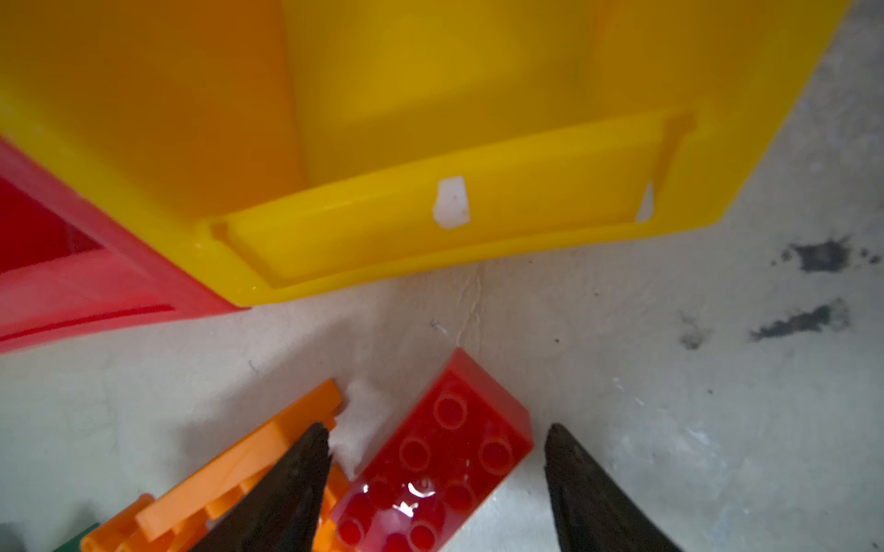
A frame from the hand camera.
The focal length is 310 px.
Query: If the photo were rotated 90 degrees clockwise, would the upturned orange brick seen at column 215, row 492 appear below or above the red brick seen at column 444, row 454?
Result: above
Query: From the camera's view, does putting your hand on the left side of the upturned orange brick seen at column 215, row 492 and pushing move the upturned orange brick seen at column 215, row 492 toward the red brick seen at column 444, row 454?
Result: yes
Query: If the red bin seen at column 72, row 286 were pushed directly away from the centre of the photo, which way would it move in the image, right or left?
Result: left
